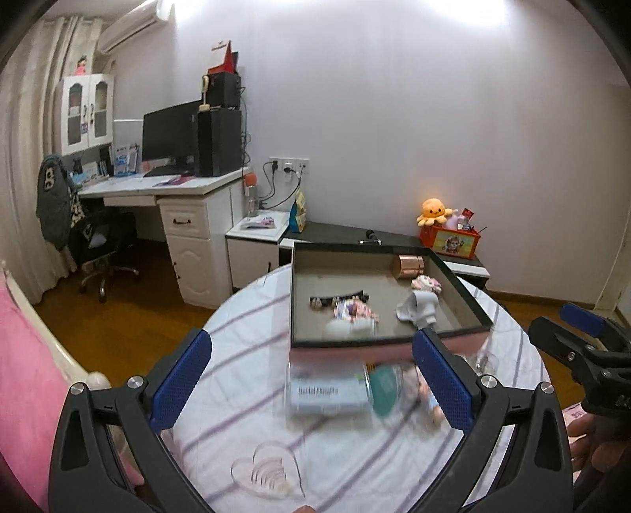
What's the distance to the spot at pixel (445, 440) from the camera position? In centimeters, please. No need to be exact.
18 centimeters from the camera.
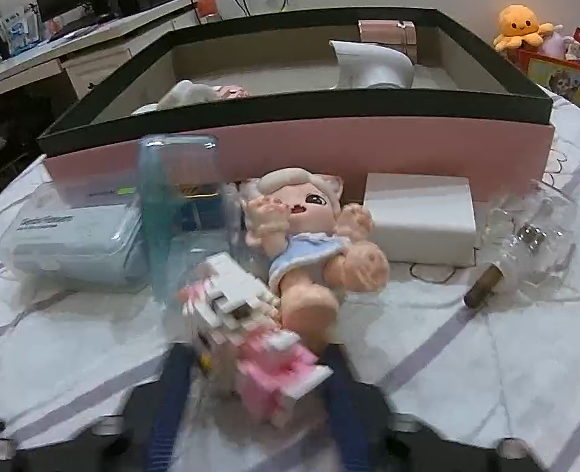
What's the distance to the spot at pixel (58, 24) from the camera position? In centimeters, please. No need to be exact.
144 centimeters from the camera.
